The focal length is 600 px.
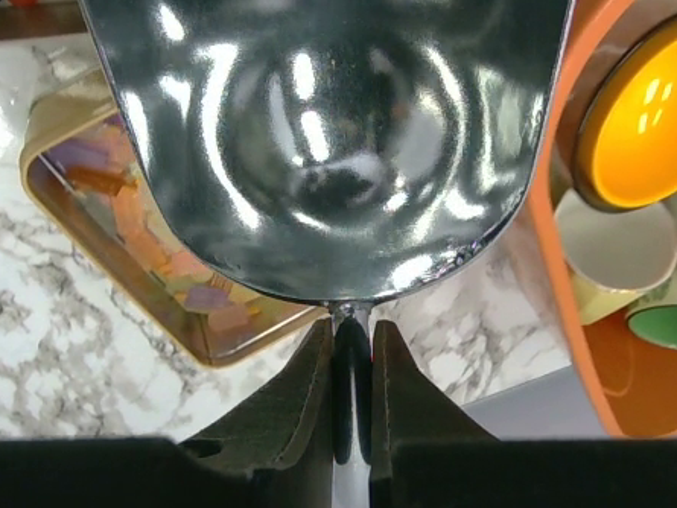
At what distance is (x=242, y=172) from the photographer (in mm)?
96

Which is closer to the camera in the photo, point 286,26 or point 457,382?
point 286,26

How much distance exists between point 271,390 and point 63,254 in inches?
12.24

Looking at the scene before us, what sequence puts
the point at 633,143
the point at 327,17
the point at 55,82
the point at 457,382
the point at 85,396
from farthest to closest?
the point at 457,382, the point at 85,396, the point at 633,143, the point at 55,82, the point at 327,17

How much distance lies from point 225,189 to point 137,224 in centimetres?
27.9

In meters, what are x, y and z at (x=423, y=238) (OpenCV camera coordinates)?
(0.014, -0.003, 0.100)

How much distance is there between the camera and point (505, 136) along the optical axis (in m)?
0.092

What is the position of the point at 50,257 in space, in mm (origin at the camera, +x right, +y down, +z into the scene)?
(-171, 2, 368)

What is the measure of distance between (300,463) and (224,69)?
0.184ft

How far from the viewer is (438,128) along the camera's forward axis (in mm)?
92

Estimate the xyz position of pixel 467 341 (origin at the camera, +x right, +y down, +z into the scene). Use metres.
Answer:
(0.122, 0.083, 0.557)

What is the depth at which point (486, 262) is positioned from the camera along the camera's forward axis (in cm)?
49.5

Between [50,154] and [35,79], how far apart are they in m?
0.037

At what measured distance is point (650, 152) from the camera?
0.354m

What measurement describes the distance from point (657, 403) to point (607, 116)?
0.830 ft

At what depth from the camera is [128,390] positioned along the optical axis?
0.454 metres

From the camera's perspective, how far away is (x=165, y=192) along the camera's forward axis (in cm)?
9.6

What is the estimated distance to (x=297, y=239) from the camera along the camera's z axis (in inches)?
3.94

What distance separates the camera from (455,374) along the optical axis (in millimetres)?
585

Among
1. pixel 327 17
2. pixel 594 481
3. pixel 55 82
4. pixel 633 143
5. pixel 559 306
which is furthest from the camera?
pixel 633 143

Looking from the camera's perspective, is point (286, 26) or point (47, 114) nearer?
point (286, 26)

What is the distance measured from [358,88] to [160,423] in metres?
0.453

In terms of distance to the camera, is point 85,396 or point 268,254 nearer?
point 268,254
